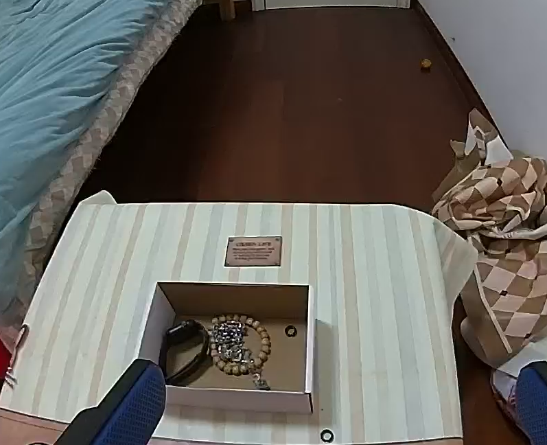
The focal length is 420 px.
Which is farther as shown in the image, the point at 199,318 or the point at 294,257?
the point at 294,257

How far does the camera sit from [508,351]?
710 mm

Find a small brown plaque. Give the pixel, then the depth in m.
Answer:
[254,250], 0.568 m

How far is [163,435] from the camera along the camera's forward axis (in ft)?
1.36

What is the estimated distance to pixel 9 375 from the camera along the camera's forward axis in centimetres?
47.4

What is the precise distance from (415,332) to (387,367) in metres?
0.06

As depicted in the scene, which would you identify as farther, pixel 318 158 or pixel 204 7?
pixel 204 7

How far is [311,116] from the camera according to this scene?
1.53m

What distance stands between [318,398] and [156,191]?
3.443 feet

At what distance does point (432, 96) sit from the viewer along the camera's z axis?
1.56 m

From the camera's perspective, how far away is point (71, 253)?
60.4 centimetres

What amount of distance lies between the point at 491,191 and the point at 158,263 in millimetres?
676

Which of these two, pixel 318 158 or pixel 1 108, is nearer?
pixel 1 108

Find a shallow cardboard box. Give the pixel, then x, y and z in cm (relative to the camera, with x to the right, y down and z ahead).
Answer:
(151, 318), at (-13.6, 10.2, 44.4)

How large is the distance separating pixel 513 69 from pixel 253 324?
1.15 metres

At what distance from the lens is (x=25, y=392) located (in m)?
0.46

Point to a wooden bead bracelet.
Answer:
(243, 346)

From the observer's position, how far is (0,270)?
1.783 ft

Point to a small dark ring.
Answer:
[290, 329]

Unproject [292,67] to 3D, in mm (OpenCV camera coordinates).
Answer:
(69, -684, 1791)

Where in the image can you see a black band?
(184,351)

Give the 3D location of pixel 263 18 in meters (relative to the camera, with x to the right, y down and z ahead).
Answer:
(-0.092, -1.163, 2.231)

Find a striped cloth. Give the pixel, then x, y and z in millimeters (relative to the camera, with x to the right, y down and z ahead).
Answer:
(383, 297), at (133, 92, 499)
